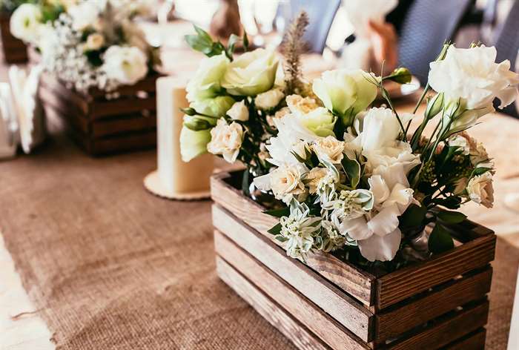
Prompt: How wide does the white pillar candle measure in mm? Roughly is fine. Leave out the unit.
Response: 77

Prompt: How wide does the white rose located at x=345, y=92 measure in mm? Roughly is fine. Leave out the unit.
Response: 57

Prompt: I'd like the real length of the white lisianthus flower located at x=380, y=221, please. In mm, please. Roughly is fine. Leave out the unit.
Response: 68

